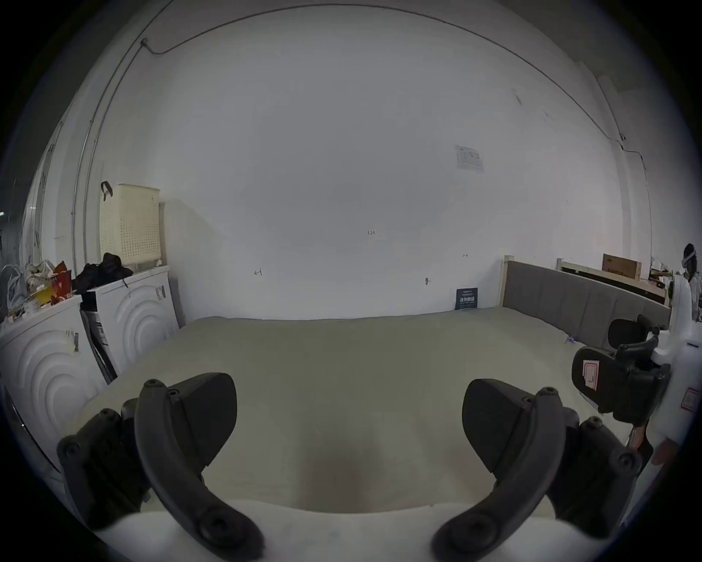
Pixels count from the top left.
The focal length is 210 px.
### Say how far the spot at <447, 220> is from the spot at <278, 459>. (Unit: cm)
133.2 centimeters

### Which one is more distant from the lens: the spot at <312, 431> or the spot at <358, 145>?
the spot at <358, 145>

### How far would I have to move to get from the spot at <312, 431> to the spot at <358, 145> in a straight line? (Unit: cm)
127.9 centimeters

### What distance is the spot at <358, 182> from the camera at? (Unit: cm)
105.4 centimeters

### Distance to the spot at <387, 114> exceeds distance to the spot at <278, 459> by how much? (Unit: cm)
64.8 centimeters

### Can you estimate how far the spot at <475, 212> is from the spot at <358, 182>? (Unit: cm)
77.2 centimeters

